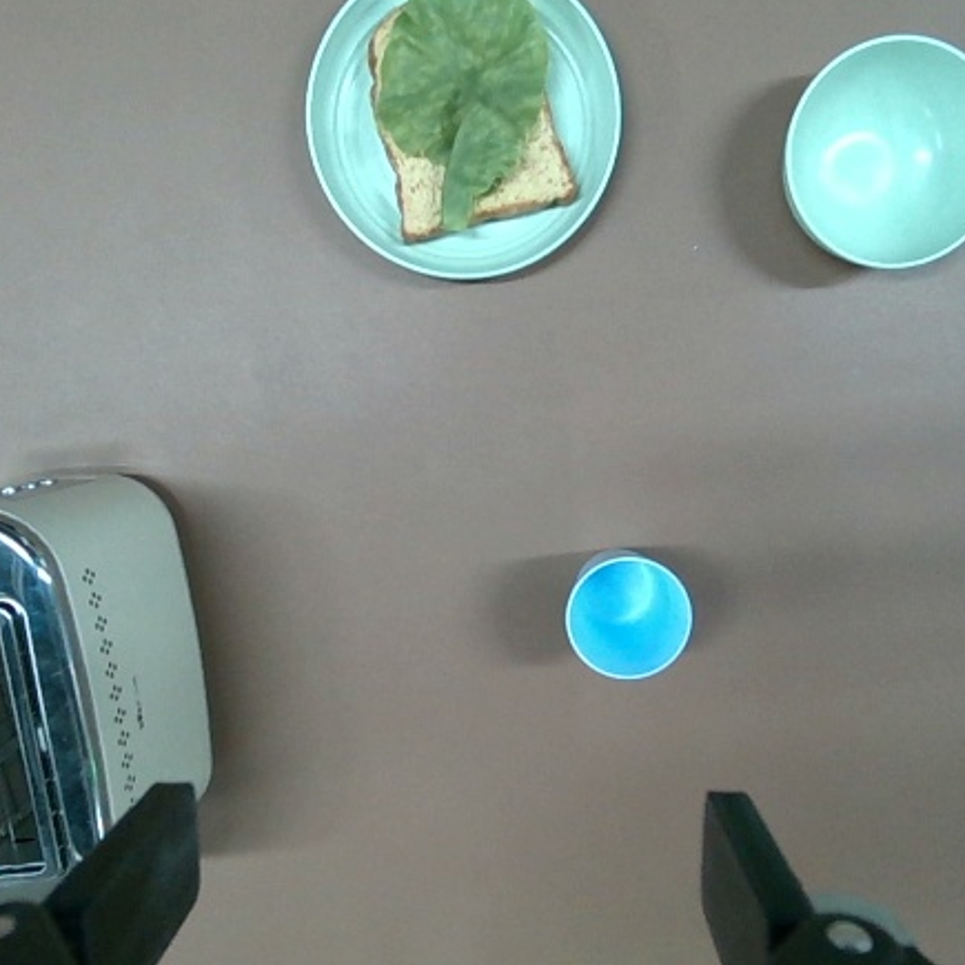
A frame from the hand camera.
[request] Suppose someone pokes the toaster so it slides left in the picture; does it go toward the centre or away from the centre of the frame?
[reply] away from the centre
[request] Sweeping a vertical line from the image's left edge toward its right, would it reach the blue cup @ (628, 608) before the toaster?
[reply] no
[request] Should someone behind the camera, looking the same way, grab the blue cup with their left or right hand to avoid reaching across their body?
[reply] right
